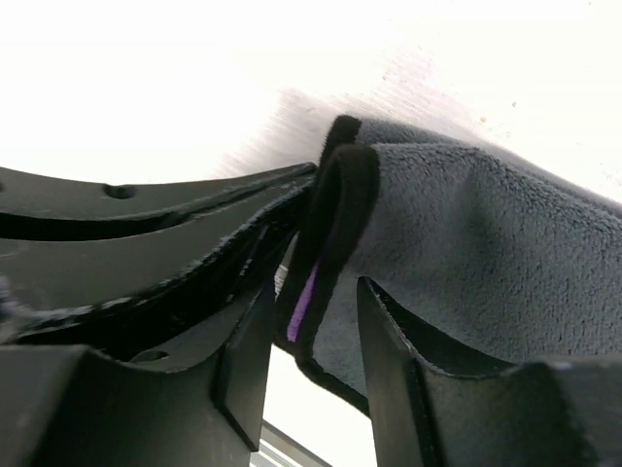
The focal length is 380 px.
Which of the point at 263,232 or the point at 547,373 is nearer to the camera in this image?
the point at 547,373

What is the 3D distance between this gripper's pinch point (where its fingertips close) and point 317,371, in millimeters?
70

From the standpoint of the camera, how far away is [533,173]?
13.2 centimetres

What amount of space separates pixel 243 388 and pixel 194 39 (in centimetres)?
14.3

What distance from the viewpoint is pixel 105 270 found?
0.285 feet

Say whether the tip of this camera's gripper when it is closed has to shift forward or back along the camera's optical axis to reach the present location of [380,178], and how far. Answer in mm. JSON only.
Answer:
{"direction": "back", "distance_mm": 36}

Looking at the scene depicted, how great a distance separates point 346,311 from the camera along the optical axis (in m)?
0.174

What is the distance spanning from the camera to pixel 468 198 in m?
0.117

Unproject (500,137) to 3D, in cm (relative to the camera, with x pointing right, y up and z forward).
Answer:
(6.3, 3.5, 13.1)

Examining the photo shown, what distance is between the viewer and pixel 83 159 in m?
0.229

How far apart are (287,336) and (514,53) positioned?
0.148 m

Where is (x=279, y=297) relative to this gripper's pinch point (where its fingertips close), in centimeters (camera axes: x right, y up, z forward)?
(-1.7, -0.9, 3.0)

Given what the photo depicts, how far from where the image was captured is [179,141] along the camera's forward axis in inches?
7.53

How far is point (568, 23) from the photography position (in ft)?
0.359

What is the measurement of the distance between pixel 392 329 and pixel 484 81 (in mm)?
89

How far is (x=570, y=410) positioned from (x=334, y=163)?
0.096 m

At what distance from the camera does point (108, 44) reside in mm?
180

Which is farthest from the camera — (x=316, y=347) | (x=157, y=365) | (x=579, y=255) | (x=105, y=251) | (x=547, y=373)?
(x=316, y=347)

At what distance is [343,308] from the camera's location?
172 mm

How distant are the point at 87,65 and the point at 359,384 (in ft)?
0.699

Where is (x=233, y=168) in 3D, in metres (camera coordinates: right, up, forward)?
(-0.041, 0.034, 0.185)

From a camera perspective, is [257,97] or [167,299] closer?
[167,299]

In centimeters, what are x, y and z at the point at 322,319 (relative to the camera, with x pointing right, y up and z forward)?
(0.2, -3.8, 18.0)

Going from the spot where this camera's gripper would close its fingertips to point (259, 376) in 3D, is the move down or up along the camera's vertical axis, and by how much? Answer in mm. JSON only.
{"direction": "down", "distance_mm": 23}

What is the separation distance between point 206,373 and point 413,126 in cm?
11.5

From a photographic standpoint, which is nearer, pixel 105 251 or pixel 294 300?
pixel 105 251

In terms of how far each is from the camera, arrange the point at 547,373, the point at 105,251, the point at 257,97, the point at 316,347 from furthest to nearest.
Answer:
the point at 316,347 > the point at 257,97 > the point at 105,251 > the point at 547,373
